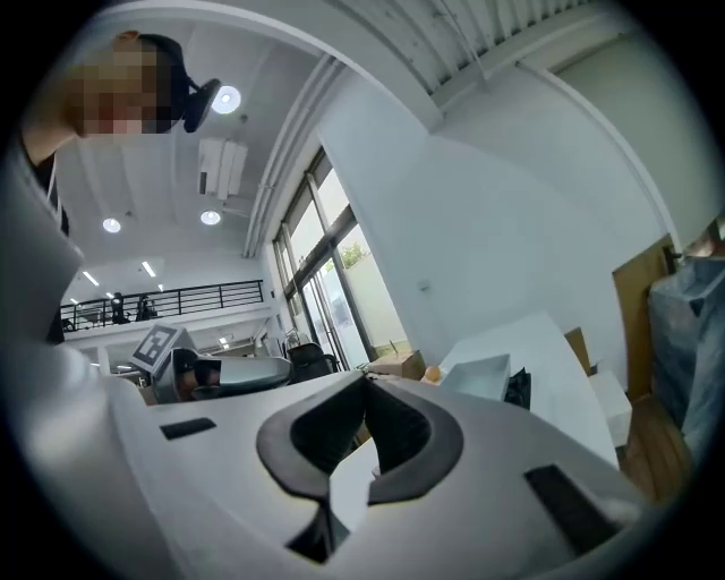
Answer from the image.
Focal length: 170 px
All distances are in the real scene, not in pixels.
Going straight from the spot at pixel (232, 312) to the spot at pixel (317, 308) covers 3.32 meters.
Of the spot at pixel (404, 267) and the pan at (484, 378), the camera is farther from the spot at pixel (404, 267).
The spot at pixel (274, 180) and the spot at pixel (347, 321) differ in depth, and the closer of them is the spot at pixel (347, 321).
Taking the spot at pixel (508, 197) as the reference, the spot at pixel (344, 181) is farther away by 1.15 meters.
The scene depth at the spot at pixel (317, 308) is 3.36 meters.
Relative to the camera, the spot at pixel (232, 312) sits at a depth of 4.50 meters.
